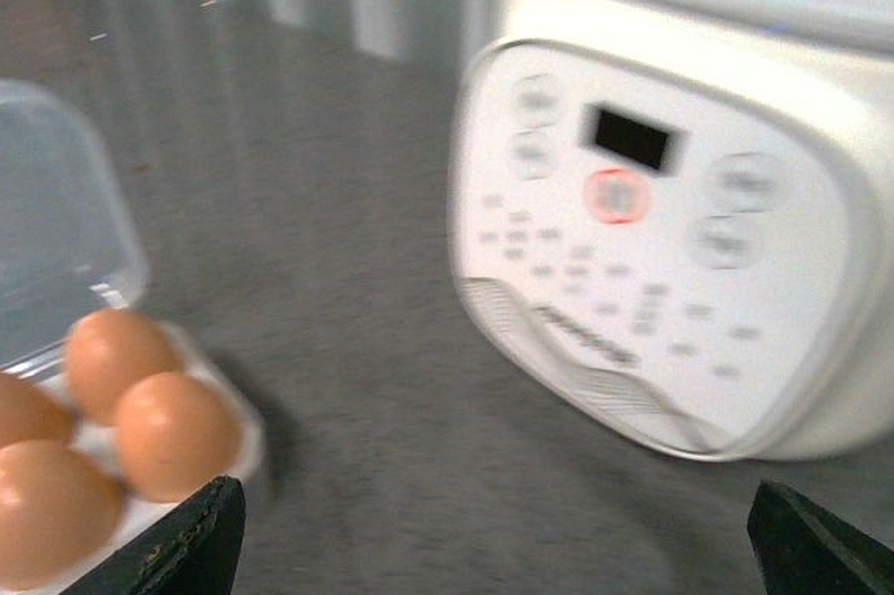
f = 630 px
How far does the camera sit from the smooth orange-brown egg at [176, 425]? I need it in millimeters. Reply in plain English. The smooth orange-brown egg at [176, 425] sits about 206 millimetres away.
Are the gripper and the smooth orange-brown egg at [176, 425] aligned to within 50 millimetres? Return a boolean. False
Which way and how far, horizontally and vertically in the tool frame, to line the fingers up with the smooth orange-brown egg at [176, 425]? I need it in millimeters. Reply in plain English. In the gripper frame, pointing the fingers straight at the smooth orange-brown egg at [176, 425] calls for a shift of 94 millimetres to the left and 52 millimetres down.
